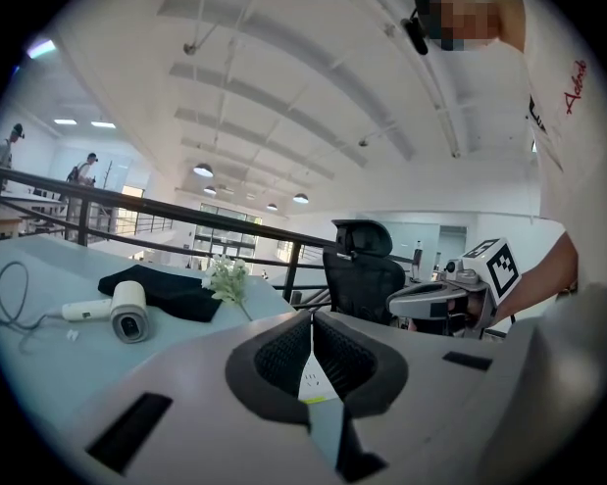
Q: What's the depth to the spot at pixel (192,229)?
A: The spot at pixel (192,229) sits about 643.3cm away.
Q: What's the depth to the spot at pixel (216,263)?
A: The spot at pixel (216,263) sits about 46.1cm away.
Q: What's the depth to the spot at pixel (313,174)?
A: The spot at pixel (313,174) sits about 548.8cm away.
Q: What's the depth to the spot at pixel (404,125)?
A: The spot at pixel (404,125) sits about 218.2cm away.
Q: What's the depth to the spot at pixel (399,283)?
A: The spot at pixel (399,283) sits about 49.6cm away.
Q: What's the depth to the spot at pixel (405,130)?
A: The spot at pixel (405,130) sits about 229.6cm away.
